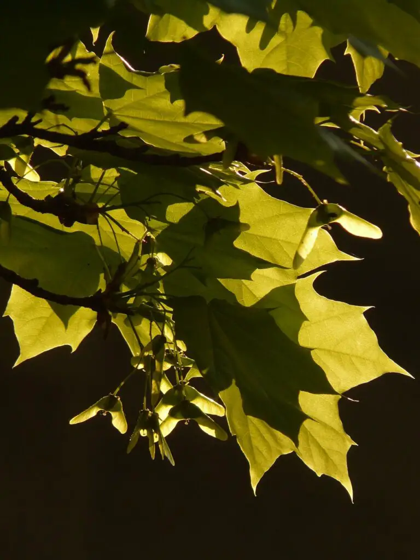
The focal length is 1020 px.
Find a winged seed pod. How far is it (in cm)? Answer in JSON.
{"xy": [327, 218], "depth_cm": 66.4}
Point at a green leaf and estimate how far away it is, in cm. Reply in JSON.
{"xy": [341, 371], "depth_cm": 81.2}
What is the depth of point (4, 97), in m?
0.535
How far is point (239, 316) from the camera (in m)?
0.689
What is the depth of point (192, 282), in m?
0.764
